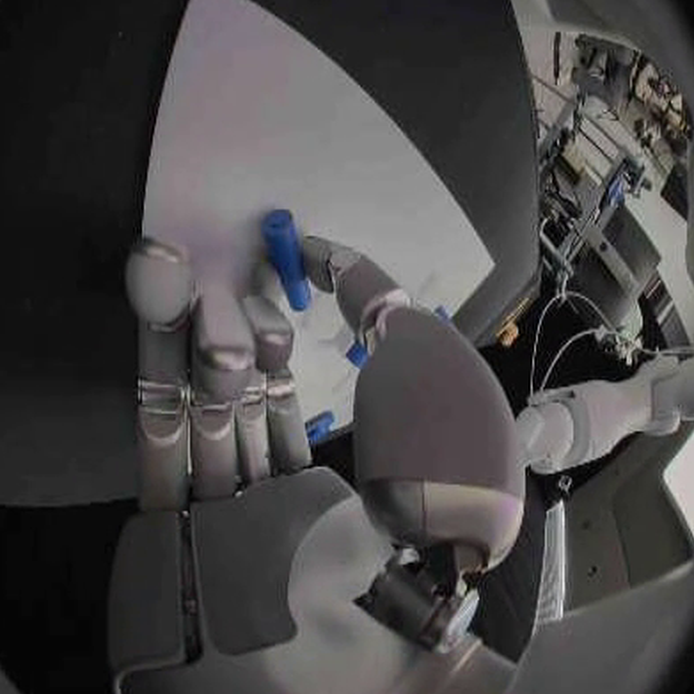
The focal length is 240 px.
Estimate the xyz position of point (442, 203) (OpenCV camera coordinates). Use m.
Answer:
(0.072, -0.082, 0.158)

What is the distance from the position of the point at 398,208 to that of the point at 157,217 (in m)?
0.132

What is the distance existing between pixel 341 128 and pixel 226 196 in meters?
0.055

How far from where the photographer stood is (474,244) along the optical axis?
0.230m

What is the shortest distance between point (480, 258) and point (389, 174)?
0.202m

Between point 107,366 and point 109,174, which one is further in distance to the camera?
point 107,366

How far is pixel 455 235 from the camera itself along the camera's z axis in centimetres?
19.6

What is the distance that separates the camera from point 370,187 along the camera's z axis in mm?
118

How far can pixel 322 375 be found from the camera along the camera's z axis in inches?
10.12

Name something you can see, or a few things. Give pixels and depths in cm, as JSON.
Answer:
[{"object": "blue peg", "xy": [288, 256], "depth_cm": 11.0}]

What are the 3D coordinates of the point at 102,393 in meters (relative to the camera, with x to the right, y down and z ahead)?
(-0.170, 0.029, 0.111)

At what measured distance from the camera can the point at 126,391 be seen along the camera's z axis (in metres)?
0.124

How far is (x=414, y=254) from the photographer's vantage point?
184mm

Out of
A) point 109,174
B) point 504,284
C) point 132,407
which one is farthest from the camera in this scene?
point 504,284

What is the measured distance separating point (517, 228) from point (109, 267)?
0.415 m

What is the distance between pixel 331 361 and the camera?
0.242 m

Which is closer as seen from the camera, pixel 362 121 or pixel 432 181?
pixel 362 121

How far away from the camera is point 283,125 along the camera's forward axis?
75 millimetres
